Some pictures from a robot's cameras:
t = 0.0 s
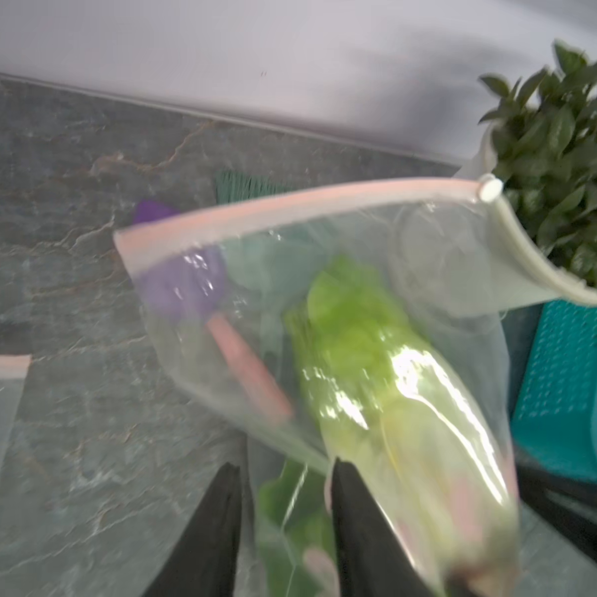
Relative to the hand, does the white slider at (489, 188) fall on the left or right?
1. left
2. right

2

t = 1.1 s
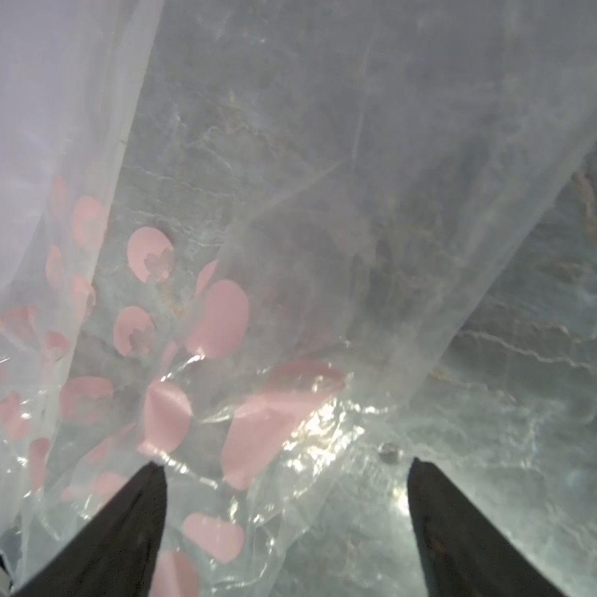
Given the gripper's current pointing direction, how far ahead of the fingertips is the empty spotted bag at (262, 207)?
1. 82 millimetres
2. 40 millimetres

1

